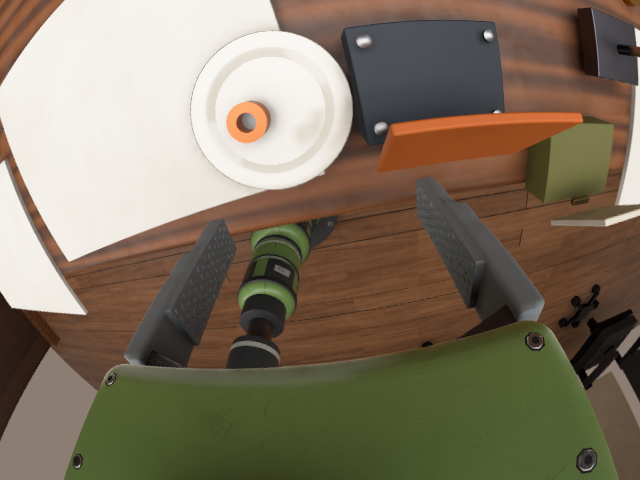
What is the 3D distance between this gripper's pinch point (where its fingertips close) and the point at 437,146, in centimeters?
10.4

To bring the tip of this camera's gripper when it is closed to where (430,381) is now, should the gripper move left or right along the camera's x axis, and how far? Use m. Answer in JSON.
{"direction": "right", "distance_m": 0.018}

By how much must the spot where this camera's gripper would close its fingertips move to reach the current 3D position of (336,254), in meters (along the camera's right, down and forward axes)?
(0.080, 0.082, 1.177)

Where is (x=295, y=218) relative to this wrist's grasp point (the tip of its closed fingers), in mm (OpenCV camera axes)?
(-32, -16, 216)

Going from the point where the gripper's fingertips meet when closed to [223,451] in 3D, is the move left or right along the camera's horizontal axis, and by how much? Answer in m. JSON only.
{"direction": "left", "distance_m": 0.016}

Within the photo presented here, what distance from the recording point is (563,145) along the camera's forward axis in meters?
0.237

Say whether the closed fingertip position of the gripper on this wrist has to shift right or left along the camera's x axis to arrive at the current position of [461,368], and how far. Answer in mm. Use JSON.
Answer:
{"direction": "right", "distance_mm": 24}

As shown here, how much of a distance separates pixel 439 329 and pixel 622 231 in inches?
67.85

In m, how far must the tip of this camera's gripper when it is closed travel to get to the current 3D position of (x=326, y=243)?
1.145

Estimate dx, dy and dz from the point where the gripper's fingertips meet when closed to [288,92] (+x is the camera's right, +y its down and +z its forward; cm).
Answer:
(-3.3, -14.2, 11.5)

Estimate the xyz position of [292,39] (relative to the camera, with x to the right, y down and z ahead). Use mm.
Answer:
(-27, -200, 224)

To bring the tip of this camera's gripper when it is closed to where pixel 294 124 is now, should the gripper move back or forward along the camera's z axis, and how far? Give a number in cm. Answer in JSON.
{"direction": "forward", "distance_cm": 13.4}

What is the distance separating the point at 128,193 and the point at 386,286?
1.309 m

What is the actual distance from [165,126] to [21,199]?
1.475 ft

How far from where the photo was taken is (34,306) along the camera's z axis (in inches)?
20.38

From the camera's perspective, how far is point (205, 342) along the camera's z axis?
1764 mm

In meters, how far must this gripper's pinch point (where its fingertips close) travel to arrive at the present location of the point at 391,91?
0.166

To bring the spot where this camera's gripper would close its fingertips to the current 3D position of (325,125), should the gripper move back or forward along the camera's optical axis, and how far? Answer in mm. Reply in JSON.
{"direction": "forward", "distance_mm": 132}

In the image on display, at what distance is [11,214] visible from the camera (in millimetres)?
342

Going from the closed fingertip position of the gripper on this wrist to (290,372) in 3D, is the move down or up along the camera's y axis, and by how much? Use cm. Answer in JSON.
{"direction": "down", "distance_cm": 3.7}
